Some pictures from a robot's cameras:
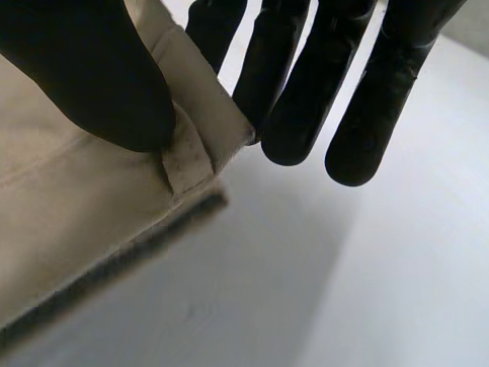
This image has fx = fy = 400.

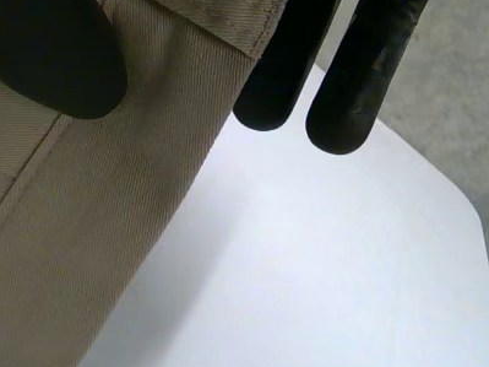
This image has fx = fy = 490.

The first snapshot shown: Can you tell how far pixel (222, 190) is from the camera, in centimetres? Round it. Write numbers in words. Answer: nineteen centimetres
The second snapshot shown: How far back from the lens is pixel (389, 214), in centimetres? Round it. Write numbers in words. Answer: fifty centimetres
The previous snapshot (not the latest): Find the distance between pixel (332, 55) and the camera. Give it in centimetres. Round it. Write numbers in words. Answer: thirteen centimetres
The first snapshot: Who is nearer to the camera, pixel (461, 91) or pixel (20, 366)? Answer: pixel (20, 366)
